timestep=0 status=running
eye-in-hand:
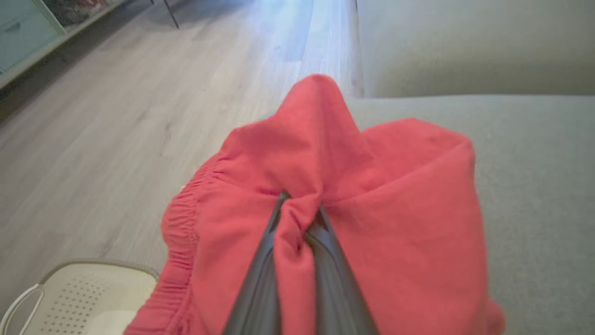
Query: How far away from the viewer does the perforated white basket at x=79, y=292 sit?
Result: around 491 mm
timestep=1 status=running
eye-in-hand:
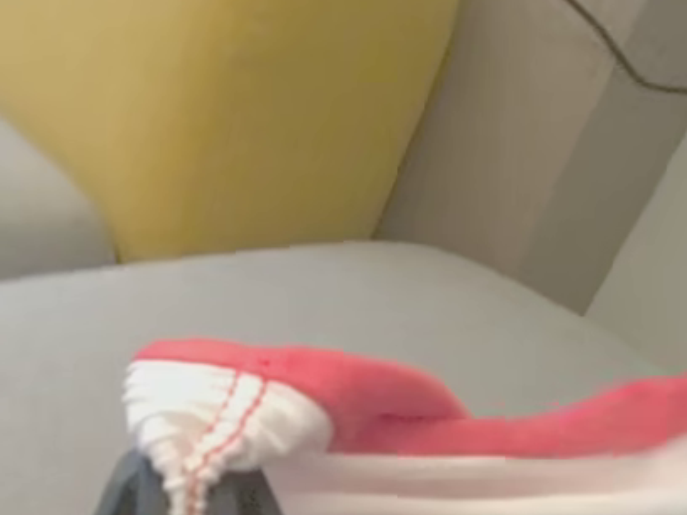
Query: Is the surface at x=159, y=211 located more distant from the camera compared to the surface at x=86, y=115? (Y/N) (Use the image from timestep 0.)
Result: N
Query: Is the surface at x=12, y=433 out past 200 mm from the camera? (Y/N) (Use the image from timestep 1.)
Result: Y
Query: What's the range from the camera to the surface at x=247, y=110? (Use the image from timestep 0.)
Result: around 924 mm
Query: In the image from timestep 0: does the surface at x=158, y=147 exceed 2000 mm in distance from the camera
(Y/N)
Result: N
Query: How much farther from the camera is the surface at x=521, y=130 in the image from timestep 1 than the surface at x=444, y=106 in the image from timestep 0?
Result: 640 mm
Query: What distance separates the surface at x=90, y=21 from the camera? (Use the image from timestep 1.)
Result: around 814 mm
